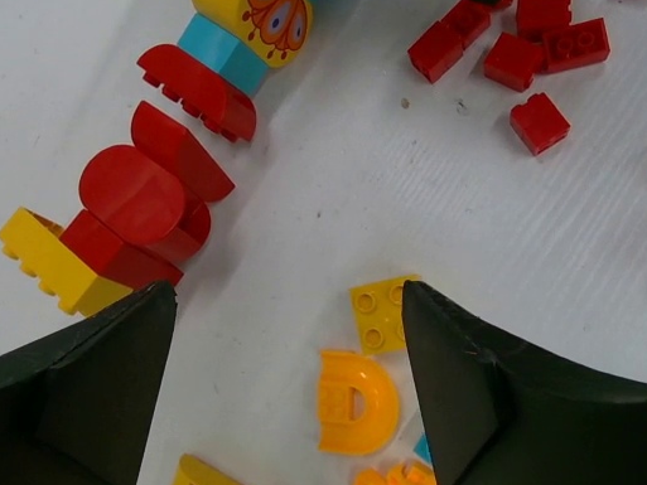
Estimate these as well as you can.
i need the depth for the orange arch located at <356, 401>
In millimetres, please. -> roughly 238 millimetres
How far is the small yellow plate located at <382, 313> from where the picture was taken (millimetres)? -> roughly 222 millimetres
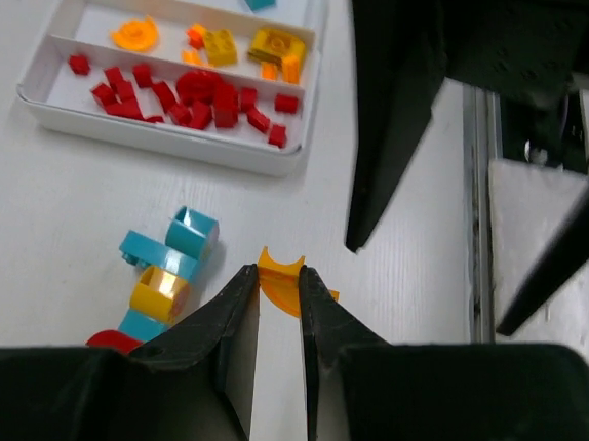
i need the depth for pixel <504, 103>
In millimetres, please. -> roughly 498 millimetres
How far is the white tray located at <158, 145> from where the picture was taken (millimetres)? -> roughly 395 millimetres
